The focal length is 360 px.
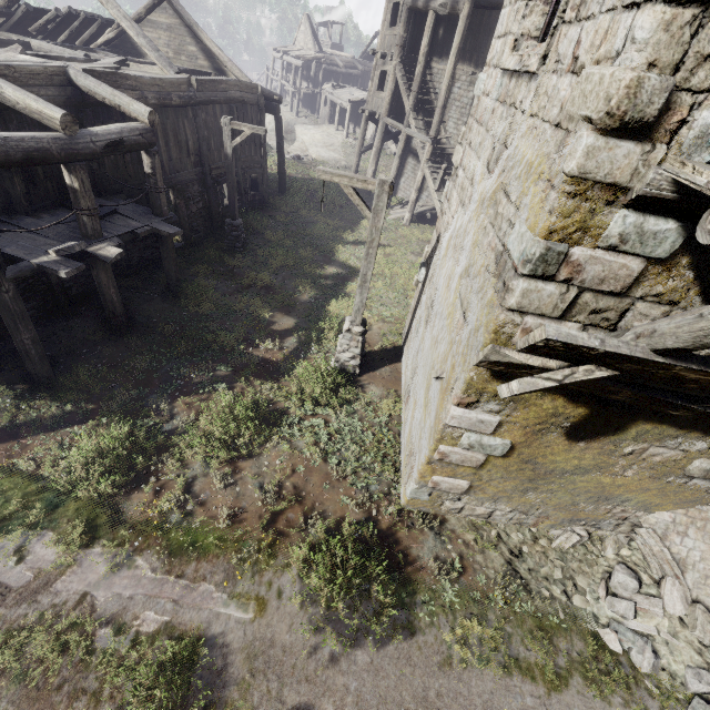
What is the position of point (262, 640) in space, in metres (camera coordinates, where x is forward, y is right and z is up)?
(5.15, -1.34, -4.15)

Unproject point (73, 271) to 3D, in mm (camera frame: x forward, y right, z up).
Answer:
(7605, -6025, 1794)

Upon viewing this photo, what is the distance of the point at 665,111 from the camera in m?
2.73

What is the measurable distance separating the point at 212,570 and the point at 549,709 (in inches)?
207

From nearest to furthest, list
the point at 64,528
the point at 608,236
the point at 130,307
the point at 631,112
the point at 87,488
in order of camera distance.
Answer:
1. the point at 631,112
2. the point at 608,236
3. the point at 64,528
4. the point at 87,488
5. the point at 130,307

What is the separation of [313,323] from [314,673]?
346 inches

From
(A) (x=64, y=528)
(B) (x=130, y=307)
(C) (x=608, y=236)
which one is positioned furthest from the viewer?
(B) (x=130, y=307)

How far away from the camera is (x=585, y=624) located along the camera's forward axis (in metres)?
5.79

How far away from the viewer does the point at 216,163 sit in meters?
15.2

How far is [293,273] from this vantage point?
574 inches

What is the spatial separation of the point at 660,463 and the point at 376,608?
4883mm

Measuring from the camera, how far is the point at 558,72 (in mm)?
3684

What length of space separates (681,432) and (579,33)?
495 centimetres

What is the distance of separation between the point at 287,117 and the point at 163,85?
3423 centimetres

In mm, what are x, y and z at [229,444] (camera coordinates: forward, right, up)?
(7832, -2778, -1970)

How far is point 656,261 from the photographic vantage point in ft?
11.3

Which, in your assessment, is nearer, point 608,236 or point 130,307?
point 608,236

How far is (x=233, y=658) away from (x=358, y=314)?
686cm

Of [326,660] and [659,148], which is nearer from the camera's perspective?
[659,148]

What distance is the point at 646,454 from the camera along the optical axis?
524 centimetres

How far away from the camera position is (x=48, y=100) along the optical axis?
8812mm

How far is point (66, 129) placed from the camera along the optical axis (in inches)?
296

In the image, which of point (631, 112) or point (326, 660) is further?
point (326, 660)
